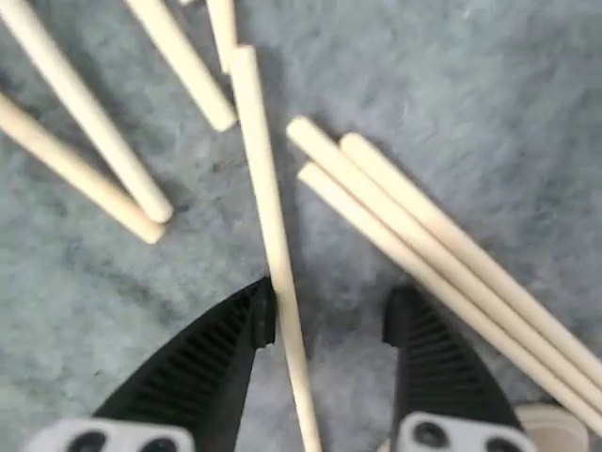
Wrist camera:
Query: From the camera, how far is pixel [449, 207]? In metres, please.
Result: 0.11 meters.
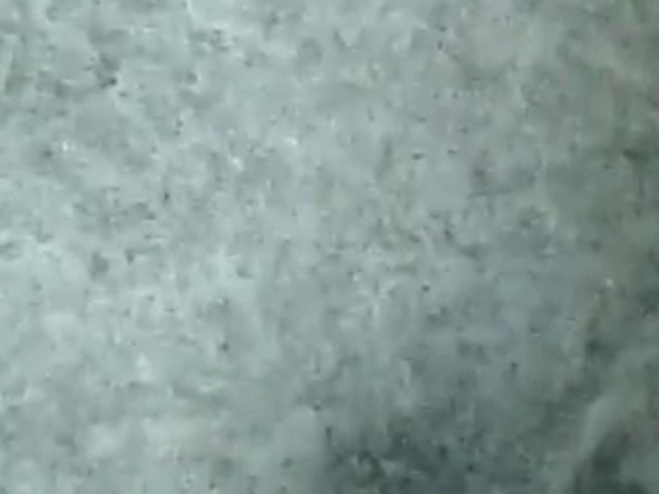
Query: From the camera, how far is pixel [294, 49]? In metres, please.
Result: 0.17 meters.
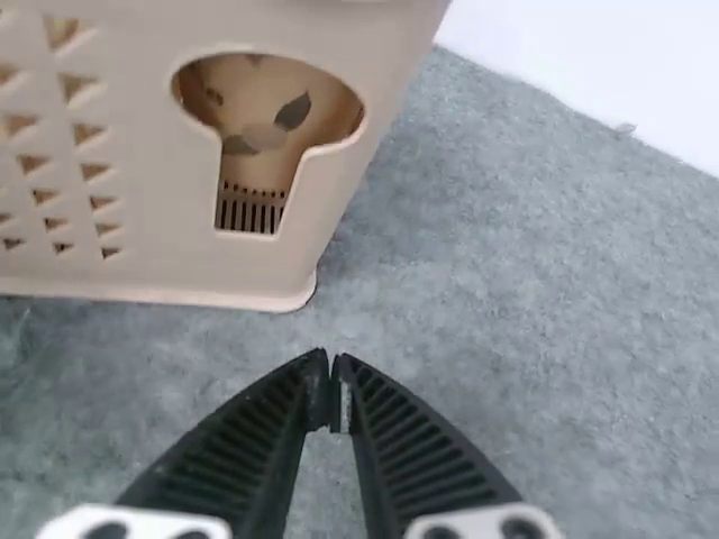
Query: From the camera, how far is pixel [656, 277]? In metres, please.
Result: 0.30 meters.
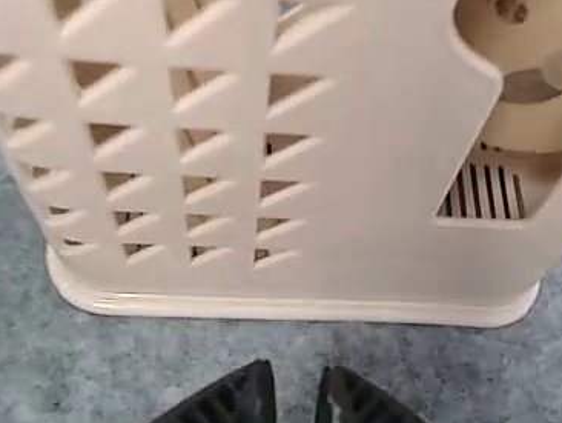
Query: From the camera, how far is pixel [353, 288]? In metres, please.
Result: 0.18 meters.
